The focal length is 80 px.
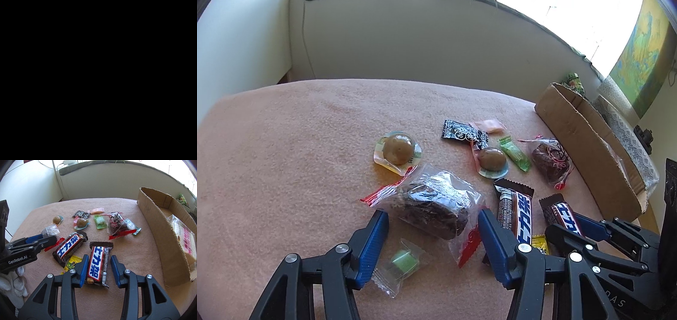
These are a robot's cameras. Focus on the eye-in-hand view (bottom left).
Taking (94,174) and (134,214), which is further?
(94,174)

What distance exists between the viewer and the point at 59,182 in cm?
50.9

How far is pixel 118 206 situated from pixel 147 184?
0.516 meters

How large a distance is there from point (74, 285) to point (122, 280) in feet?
0.165

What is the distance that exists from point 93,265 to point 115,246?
56mm

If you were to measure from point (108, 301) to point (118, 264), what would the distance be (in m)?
0.061

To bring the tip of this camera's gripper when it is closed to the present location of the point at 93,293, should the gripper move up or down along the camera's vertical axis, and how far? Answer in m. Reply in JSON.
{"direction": "down", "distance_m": 0.047}

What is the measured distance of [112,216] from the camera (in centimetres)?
13.6

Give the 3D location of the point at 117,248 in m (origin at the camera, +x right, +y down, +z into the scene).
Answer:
(0.033, 0.019, 0.134)

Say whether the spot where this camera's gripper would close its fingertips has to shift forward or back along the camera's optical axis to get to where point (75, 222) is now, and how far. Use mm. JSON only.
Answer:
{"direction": "forward", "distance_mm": 48}

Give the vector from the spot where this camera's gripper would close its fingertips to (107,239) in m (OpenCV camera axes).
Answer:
(0.016, -0.034, 0.019)

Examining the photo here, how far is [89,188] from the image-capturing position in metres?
0.549

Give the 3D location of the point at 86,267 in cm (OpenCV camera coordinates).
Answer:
(-1.7, 3.9, 9.3)

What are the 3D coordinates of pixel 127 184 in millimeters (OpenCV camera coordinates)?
(225, -423, 466)

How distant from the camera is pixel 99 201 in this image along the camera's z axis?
0.789 ft

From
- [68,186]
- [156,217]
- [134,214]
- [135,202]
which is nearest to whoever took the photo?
[156,217]

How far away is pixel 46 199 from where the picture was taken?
18.14 inches

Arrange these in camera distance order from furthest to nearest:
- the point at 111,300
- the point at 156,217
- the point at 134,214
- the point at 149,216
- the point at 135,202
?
the point at 135,202 > the point at 134,214 > the point at 149,216 > the point at 156,217 > the point at 111,300

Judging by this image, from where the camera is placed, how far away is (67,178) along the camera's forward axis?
478mm

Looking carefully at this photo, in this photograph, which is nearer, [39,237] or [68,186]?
[39,237]

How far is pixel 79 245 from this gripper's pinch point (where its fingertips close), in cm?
4.5

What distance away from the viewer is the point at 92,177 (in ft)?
1.524

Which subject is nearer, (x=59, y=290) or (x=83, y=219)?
(x=59, y=290)

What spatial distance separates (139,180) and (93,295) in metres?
0.704

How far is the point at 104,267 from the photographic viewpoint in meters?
0.097

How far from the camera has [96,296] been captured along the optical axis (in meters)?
0.088

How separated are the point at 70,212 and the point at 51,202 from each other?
508 millimetres
